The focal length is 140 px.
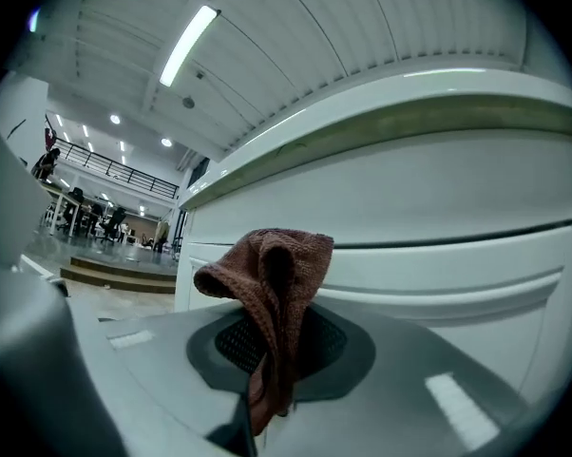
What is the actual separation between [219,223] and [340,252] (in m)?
0.20

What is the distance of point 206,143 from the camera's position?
2.60m

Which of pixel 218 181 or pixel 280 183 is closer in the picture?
pixel 280 183

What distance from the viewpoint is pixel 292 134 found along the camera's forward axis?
0.431 ft

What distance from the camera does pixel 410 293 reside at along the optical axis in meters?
0.07

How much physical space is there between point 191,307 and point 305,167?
33.9 cm

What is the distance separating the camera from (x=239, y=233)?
0.644ft

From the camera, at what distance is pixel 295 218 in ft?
0.48

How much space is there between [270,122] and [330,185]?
8.552ft

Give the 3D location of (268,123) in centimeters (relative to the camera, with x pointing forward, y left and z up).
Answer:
(207.9, 30.5, 177.3)

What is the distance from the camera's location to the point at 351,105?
9.6 cm

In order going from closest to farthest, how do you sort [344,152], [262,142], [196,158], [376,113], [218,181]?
[376,113] → [344,152] → [262,142] → [218,181] → [196,158]

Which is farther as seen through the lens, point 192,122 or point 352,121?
point 192,122

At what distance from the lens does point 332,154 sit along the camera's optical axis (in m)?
0.13

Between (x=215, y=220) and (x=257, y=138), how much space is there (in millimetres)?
162

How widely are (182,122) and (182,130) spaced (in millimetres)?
168

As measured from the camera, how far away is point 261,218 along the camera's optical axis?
17.7 centimetres

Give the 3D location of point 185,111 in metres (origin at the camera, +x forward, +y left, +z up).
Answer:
(1.804, 1.798, 2.054)

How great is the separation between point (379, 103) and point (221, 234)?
0.26 m

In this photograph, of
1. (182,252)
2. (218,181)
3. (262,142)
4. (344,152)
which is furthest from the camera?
(182,252)

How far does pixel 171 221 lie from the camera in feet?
17.38

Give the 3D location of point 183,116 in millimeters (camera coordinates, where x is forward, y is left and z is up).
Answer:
(1892, 1893, 2037)
